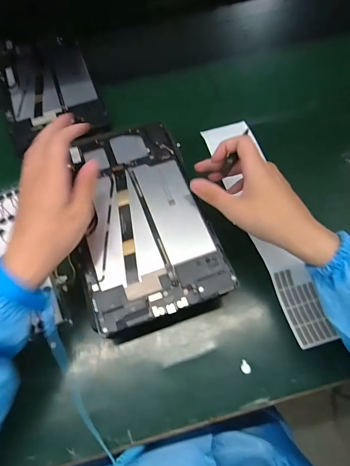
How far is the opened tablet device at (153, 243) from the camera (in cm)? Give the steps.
Edges: (102, 134), (170, 315)
Physical size ≈ 22.4 cm
Size in the image = √((170 − 102)² + (315 − 134)²) = 193 px
Focal length ≈ 320 px
Distance = focal length × physical size / size in the image = 320 × 22.4 / 193 = 37.1 cm
